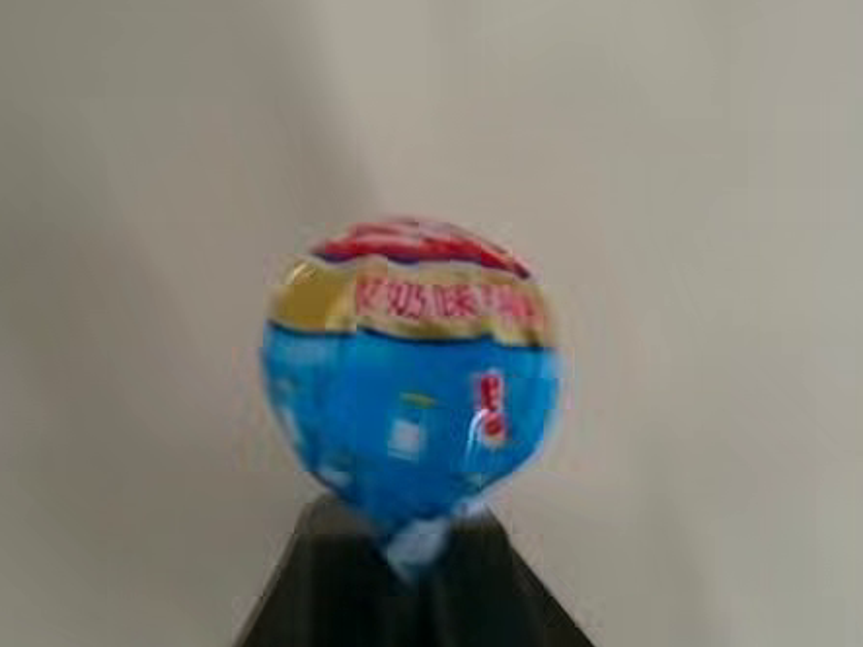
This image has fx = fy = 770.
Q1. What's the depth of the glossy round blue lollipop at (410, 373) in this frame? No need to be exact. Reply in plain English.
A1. From the lens, the glossy round blue lollipop at (410, 373) is about 7cm away.

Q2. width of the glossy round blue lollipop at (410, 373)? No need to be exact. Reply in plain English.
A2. The glossy round blue lollipop at (410, 373) measures 3cm across.

